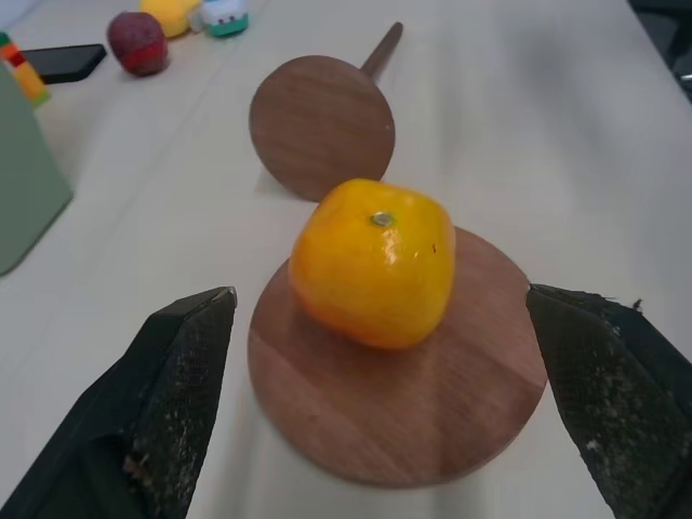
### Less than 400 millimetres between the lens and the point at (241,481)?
yes

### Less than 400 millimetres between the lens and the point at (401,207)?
yes

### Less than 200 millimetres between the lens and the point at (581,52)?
no

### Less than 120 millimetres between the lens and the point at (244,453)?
no

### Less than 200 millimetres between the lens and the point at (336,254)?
yes

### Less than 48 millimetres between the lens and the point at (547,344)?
no

